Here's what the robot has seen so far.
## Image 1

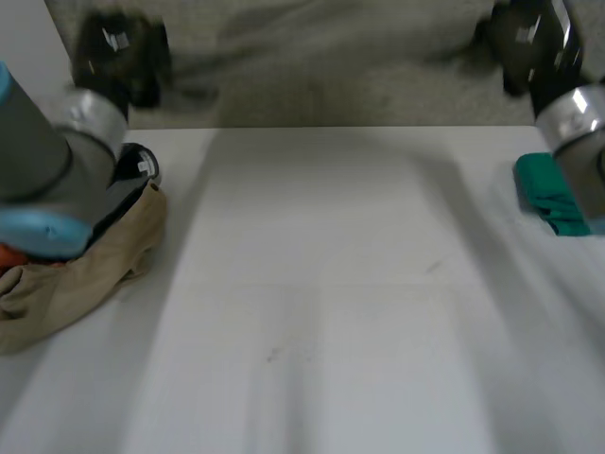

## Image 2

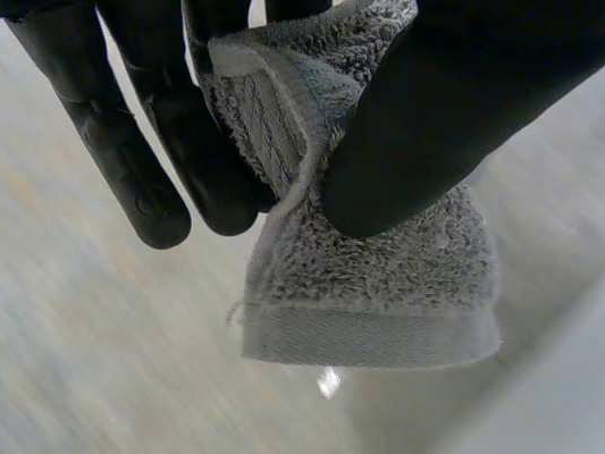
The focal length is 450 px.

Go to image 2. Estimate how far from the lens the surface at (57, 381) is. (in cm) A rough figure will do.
51 cm
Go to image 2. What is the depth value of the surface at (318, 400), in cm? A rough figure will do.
55 cm
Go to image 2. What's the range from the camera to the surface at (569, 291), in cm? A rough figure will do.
62 cm
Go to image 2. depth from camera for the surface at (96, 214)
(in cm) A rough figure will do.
54 cm
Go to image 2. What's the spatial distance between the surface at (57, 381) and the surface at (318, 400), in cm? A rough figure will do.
32 cm
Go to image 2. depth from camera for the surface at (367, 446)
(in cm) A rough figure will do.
55 cm
